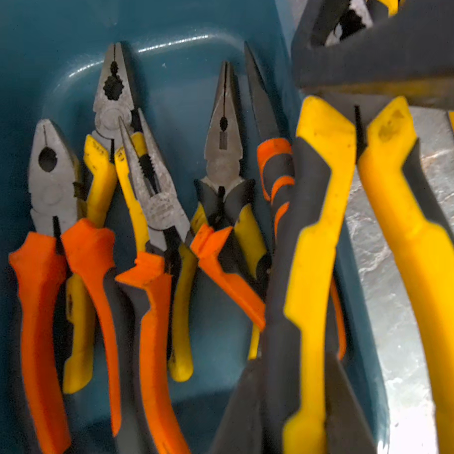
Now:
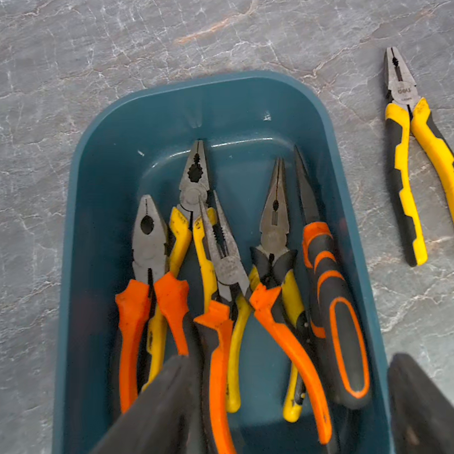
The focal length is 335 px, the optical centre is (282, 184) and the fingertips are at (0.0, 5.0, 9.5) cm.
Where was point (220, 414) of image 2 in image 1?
[156, 393]
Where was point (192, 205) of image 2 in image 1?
[112, 131]
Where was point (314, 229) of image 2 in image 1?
[270, 148]
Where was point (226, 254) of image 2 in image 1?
[157, 191]
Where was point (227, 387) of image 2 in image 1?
[170, 354]
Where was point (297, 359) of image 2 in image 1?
[254, 316]
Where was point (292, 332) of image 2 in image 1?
[248, 282]
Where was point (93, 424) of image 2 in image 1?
out of view
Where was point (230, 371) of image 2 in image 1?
[176, 334]
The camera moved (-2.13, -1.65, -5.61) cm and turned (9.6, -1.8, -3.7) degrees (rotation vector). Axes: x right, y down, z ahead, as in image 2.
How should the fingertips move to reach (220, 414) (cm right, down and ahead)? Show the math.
Same point in image 1: (156, 393)
Lens distortion: small
With the camera's turn undone = (156, 393) rotated by (-9.6, 1.8, 3.7) degrees = (136, 468)
Shift in x = 136 - 220 = -84 px
Pixels from centre = 136 - 282 = -146 px
Depth = (focal length * move right - pixels from centre * move ahead) / shift = (335 * (-2.13) - (-146) * (-5.61)) / (-84) = (-713.55 - 819.06) / (-84) = -1532.61 / (-84) = 18.2 cm
Right of the camera ≈ -3.4 cm
Down from the camera ≈ 11.7 cm
From the fingertips = (right, down, depth) - fingertips = (-3.4, 11.7, 18.2) - (0.0, 5.0, 9.5) = (-3.4, 6.7, 8.7) cm
If I closed now, would that point be between the fingertips? no
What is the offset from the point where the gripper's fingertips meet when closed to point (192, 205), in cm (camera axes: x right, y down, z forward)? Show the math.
Same point in image 1: (112, 131)
Lens distortion: small
With the camera's turn undone = (112, 131) rotated by (-9.6, 1.8, 3.7) degrees = (129, 178)
Shift in x = 129 - 192 = -63 px
Pixels from centre = 129 - 282 = -153 px
Depth = (focal length * move right - pixels from centre * move ahead) / shift = (335 * (-2.13) - (-153) * (-5.61)) / (-63) = (-713.55 - 858.33) / (-63) = -1571.88 / (-63) = 25.0 cm
Right of the camera = (x - centre x) * depth / focal length = (192 - 282) * 25.0 / 335 = -6.7 cm
Down from the camera = (y - centre y) * depth / focal length = (205 - 184) * 25.0 / 335 = 1.6 cm
From the fingertips = (right, down, depth) - fingertips = (-6.7, 1.6, 25.0) - (0.0, 5.0, 9.5) = (-6.7, -3.4, 15.5) cm
If I closed now, would that point be between the fingertips? no
